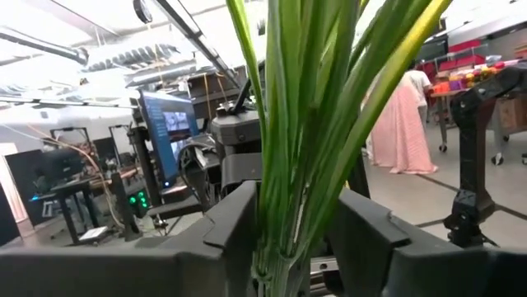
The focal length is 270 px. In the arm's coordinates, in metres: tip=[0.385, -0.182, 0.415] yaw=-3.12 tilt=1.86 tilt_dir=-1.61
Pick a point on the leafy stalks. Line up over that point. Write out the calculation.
Leafy stalks: at (283, 124)
Going straight down, the gripper lands at: (304, 259)
Gap right in the picture ≈ 0.002 m
Gap up in the picture ≈ -0.020 m (measured parallel to the ground, though from here the point appears above the landing spot)
Picture right, in the arm's axes = (cos(yaw), sin(yaw)) = (cos(-3.12), sin(-3.12)) = (-1.000, -0.022)
Picture up, in the arm's axes = (-sin(yaw), cos(yaw)) = (0.022, -1.000)
Move = gap right · picture right + gap up · picture up = 0.002 · (-1.000, -0.022) + (-0.020) · (0.022, -1.000) = (-0.002, 0.020) m
New position = tip + move = (0.385, -0.182) + (-0.002, 0.020) = (0.383, -0.162) m
Length of the move = √((-0.002)² + 0.020²) = 0.02010 m
Lined up to begin with (within 0.02 m)? 0.02010 ≥ 0.02, so no
